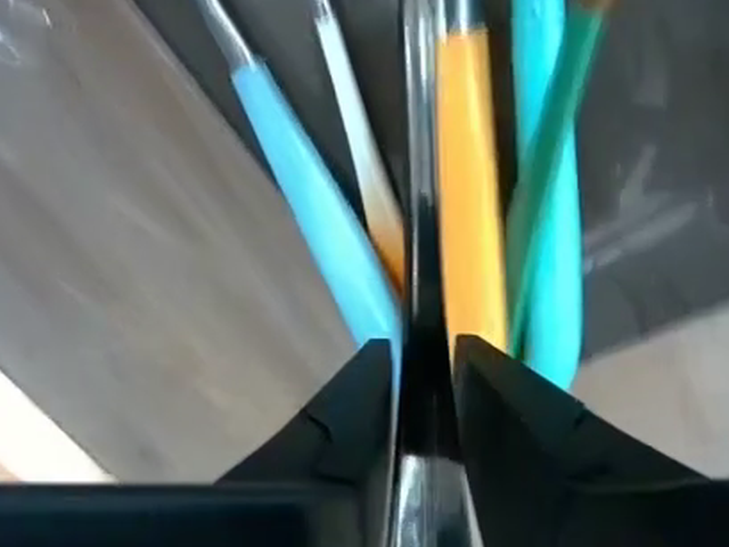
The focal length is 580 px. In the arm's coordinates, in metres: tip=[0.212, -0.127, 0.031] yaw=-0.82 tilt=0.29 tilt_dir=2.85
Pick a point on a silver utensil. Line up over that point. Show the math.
Silver utensil: at (421, 145)
Where the gripper would land: (434, 316)
Error right in the picture ~ -0.006 m
Error up in the picture ~ 0.033 m
Picture right, in the arm's axes = (cos(yaw), sin(yaw)) = (cos(-0.82), sin(-0.82)) = (0.682, -0.731)
Picture up, in the arm's axes = (-sin(yaw), cos(yaw)) = (0.731, 0.682)
Move = error right * picture right + error up * picture up = -0.006 * (0.682, -0.731) + 0.033 * (0.731, 0.682) = (0.020, 0.027) m
Target = tip + move = (0.212, -0.127) + (0.020, 0.027) = (0.232, -0.100) m
Distance to move = sqrt(0.020**2 + 0.027**2) = 0.034 m
Lined up before moving (within 0.02 m)? 0.034 >= 0.02, so no
